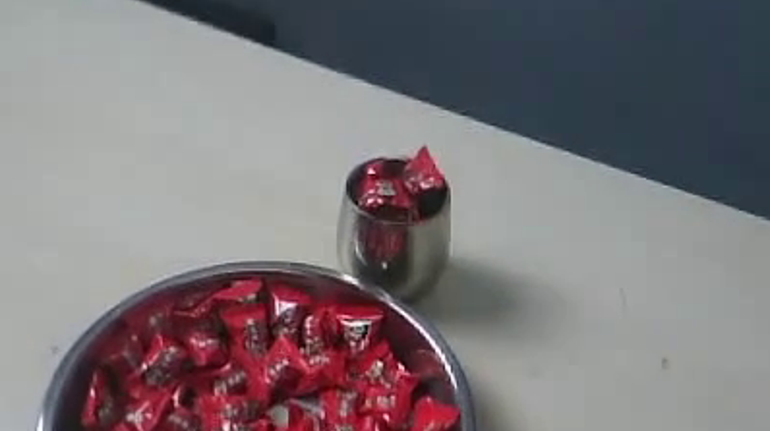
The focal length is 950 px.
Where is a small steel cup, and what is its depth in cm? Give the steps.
Position in the image: (399, 258)
Edge pixels: (341, 212), (447, 253)
Size in the image = √((447 − 341)² + (253 − 212)²) = 114 px
Actual size ≈ 7.3 cm
Depth = focal length × actual size ÷ size in the image = 950 × 7.3 ÷ 114 = 60.8 cm
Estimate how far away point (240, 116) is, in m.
0.76
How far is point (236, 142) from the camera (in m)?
0.74
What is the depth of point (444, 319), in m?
0.62
